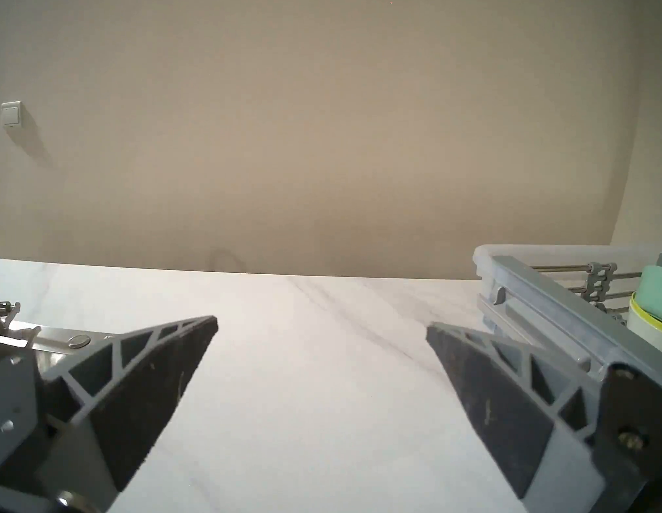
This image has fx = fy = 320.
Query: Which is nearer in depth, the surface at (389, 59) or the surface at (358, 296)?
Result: surface at (358, 296)
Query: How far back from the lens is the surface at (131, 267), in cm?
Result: 100.9
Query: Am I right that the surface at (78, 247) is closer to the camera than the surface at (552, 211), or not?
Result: Yep
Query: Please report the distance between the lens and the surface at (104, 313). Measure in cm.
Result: 57.2
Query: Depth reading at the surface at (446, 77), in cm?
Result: 88.9
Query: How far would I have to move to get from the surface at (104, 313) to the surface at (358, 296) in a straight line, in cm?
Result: 53.0
